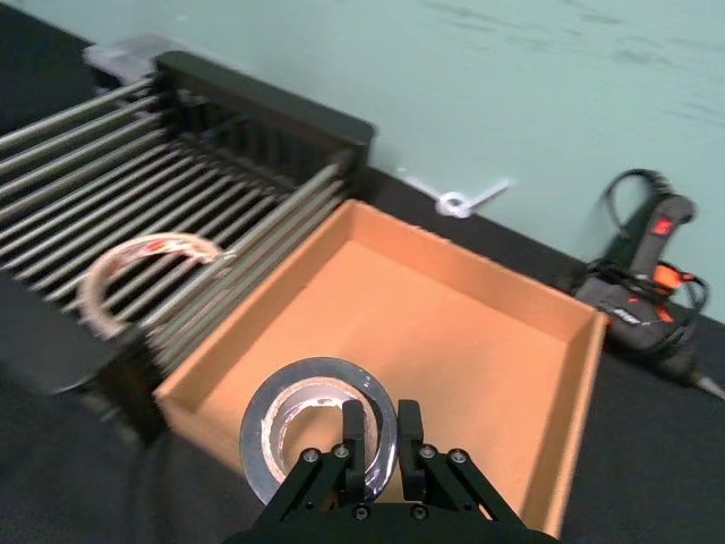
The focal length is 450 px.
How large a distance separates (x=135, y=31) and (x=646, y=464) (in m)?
0.661

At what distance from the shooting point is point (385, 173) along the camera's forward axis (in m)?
0.447

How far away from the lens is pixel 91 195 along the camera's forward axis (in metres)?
0.373

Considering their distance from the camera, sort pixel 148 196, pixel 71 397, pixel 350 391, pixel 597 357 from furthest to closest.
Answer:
pixel 148 196, pixel 597 357, pixel 71 397, pixel 350 391

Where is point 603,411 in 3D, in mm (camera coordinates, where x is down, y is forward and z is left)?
(87, 290, -156)

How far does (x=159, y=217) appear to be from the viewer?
36.3cm

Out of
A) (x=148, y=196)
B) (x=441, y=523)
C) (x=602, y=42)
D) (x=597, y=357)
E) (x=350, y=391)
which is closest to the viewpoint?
(x=441, y=523)

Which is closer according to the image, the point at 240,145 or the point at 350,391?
the point at 350,391

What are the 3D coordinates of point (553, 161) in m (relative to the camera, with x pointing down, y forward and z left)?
(-0.092, 0.349, -0.148)

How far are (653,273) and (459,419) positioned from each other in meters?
0.168

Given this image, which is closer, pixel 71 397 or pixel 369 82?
pixel 71 397

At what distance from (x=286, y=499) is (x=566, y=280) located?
289 millimetres

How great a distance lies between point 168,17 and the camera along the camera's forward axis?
1.596 feet

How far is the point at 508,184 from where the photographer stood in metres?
0.381

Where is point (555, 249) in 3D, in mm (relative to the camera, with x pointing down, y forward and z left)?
(-26, 394, -168)

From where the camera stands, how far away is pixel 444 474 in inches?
5.79

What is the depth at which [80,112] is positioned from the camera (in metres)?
0.333

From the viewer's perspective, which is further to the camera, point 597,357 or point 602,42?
point 597,357

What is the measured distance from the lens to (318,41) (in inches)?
15.73

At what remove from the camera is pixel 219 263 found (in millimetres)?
241

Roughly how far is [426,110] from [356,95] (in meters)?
0.072

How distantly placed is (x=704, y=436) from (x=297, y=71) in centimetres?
44.2

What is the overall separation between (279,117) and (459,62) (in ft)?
0.476
